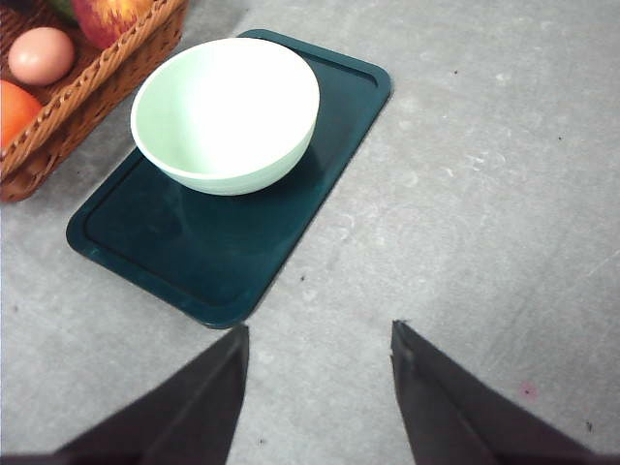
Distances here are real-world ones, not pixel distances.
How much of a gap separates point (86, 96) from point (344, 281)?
23.9 cm

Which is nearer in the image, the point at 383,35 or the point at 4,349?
the point at 4,349

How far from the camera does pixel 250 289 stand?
301mm

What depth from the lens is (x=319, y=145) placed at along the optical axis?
0.362 metres

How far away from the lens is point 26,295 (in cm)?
31.5

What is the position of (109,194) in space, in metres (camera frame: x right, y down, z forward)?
(-0.165, -0.029, 0.349)

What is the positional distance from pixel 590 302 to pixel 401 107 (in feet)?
0.686

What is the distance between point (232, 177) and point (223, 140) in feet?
0.303

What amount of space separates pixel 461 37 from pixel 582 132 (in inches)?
5.64

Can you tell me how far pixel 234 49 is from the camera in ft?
1.136

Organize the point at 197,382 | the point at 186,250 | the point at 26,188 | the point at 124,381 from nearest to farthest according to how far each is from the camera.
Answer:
1. the point at 197,382
2. the point at 124,381
3. the point at 186,250
4. the point at 26,188

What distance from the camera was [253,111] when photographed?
1.193 feet

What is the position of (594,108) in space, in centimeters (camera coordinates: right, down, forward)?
(23.1, -10.2, 36.8)

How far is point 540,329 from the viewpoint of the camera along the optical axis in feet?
0.935

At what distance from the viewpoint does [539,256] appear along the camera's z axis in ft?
1.013

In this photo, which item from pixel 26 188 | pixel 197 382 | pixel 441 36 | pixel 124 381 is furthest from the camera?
pixel 441 36

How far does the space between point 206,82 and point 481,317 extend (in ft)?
0.894

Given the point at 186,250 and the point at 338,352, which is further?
the point at 186,250

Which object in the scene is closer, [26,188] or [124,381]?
[124,381]

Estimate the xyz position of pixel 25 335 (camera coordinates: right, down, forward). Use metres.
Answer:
(-0.200, 0.071, 0.301)

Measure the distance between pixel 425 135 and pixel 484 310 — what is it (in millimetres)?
153

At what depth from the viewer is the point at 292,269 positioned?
314mm

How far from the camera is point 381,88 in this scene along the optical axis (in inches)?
15.04
